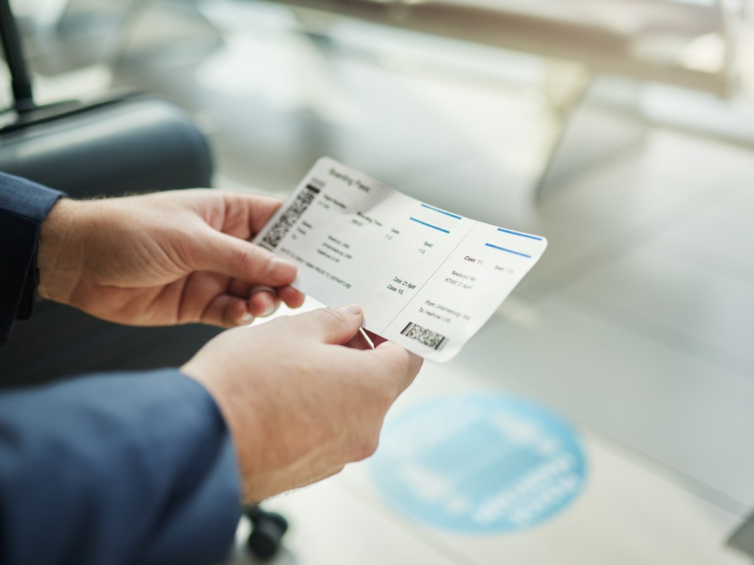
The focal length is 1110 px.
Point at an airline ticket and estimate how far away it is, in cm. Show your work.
Position in the image: (396, 259)
Edges: (272, 216), (505, 297)
Size in the image = √((505 - 272)² + (297 - 216)²) = 247 px
True size ≈ 16.0 cm
Distance from the camera = focal length × true size / size in the image = 1110 × 16.0 / 247 = 71.9 cm
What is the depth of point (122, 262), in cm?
77.2
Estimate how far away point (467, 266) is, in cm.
69.4
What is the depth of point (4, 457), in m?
0.519
